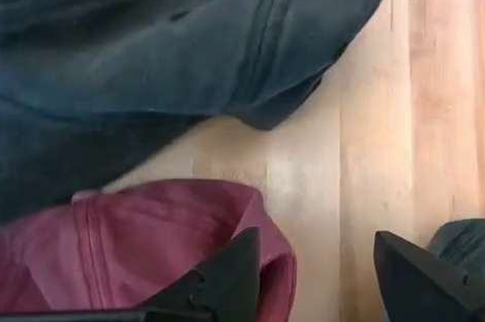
wrist-cam vertical offset from the gripper's centerline to the maroon cap seen at (113, 245) (millimetres; positive means down):
+27
the maroon cap seen at (113, 245) approach depth from the fingertips (millimetres):
45
the maroon cap seen at (113, 245) side relative to gripper (left/right):
left
